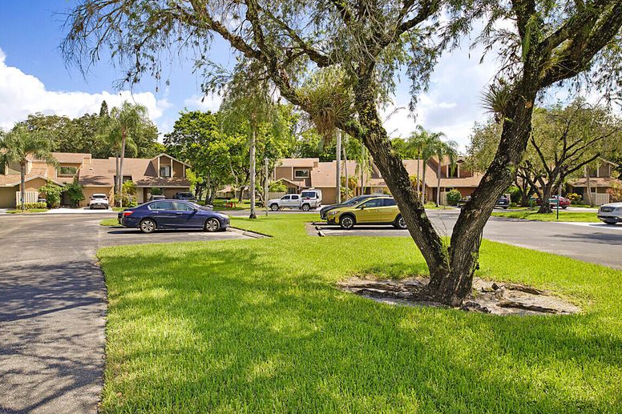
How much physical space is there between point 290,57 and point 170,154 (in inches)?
1903

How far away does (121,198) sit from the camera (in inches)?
1728

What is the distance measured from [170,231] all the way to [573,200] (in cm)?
6032

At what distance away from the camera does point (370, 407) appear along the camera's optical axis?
10.1ft

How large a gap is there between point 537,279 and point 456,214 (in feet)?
87.5

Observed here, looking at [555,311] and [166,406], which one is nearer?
[166,406]

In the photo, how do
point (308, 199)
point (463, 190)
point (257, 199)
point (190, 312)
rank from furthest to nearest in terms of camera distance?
point (463, 190) > point (257, 199) > point (308, 199) > point (190, 312)

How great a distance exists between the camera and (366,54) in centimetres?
678

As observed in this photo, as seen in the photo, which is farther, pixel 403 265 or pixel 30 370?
pixel 403 265

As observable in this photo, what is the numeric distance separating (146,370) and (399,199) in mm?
4932

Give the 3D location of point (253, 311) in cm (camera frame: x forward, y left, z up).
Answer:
(546, 79, -142)

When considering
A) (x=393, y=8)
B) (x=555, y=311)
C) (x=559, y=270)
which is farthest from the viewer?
(x=559, y=270)

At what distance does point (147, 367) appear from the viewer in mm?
3680

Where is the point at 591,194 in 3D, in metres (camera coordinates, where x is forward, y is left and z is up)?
(57.55, -36.65, 1.60)

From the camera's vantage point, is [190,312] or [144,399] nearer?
[144,399]

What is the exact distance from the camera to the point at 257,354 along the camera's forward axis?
4027 mm

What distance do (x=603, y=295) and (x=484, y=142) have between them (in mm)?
31696

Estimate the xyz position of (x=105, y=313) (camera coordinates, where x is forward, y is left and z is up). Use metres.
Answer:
(5.60, 2.96, -1.53)

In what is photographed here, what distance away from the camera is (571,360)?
13.7 feet

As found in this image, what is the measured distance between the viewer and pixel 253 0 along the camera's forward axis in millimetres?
6979

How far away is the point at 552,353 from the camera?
4331 millimetres

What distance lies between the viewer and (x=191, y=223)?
17.9 metres

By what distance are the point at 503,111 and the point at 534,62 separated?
792 mm
